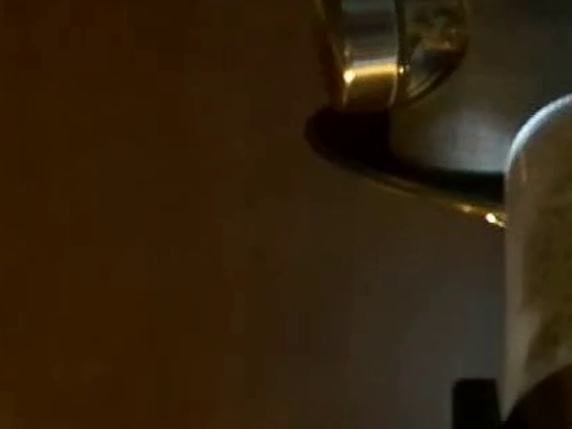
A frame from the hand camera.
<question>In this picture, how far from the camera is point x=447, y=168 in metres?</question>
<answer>0.269</answer>
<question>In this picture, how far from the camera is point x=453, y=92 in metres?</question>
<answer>0.262</answer>
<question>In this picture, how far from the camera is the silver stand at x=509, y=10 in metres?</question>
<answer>0.251</answer>
